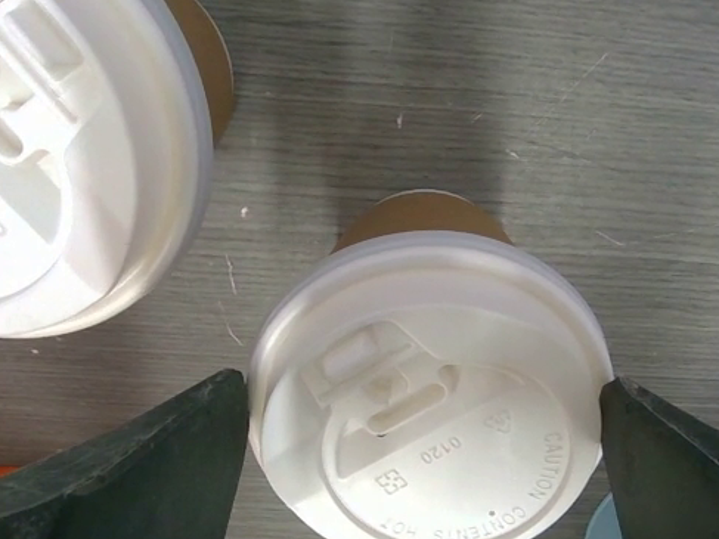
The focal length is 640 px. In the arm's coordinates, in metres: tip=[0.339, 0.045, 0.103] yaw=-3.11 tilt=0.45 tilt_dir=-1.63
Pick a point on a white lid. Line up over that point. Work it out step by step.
White lid: at (431, 366)
Where the gripper would land: (422, 386)
Error right in the image ~ 0.001 m
Error up in the image ~ 0.013 m
Image right, in the arm's axes = (cos(yaw), sin(yaw)) = (cos(-3.11), sin(-3.11)) = (-1.000, -0.032)
Image up, in the arm's axes = (-sin(yaw), cos(yaw)) = (0.032, -1.000)
Move = error right * image right + error up * image up = 0.001 * (-1.000, -0.032) + 0.013 * (0.032, -1.000) = (-0.001, -0.013) m
New position = tip + move = (0.339, 0.045) + (-0.001, -0.013) = (0.338, 0.032) m
Distance to move = sqrt((-0.001)**2 + (-0.013)**2) = 0.013 m
Lined up before moving (within 0.02 m)? 0.013 < 0.02, so yes
